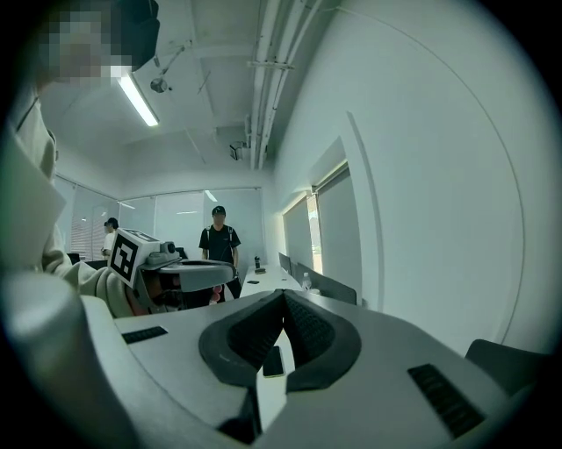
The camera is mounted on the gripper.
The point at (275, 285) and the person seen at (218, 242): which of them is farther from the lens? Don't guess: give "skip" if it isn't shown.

person seen at (218, 242)

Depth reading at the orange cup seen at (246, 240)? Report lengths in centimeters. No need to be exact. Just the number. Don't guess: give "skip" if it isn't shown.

skip

